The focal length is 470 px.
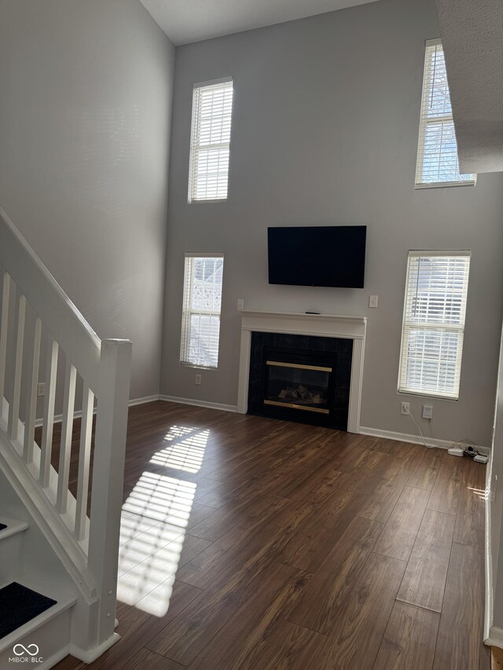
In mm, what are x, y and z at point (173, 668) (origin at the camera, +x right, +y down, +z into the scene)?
(-264, 1125, 1603)

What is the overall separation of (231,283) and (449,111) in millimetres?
2948

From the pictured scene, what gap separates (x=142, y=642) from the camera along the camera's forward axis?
1721mm

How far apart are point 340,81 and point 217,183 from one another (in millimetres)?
1820

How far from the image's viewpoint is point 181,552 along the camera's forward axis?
2.39 m

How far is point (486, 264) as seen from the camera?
4504 millimetres

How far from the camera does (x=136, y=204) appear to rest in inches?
220

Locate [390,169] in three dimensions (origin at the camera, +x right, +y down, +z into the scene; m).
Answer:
(1.45, -1.73, 4.95)

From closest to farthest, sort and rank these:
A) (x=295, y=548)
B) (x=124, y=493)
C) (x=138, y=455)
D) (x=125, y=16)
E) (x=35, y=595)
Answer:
(x=35, y=595)
(x=295, y=548)
(x=124, y=493)
(x=138, y=455)
(x=125, y=16)

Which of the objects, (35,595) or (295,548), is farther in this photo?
(295,548)

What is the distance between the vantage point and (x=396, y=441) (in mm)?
4871

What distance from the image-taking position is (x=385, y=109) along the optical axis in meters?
4.98

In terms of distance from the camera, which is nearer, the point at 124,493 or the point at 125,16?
the point at 124,493

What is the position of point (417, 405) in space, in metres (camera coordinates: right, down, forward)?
(1.69, 0.72, 4.83)

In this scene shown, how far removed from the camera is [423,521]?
9.77 feet

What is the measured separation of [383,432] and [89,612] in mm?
3894

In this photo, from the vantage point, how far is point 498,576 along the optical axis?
72.4 inches

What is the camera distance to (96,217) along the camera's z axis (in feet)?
16.4

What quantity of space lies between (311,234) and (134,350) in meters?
2.50

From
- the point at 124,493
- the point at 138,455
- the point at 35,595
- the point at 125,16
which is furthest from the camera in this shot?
the point at 125,16

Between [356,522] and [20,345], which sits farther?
[356,522]

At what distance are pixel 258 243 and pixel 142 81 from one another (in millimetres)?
2298

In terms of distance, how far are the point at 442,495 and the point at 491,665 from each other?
1815 mm
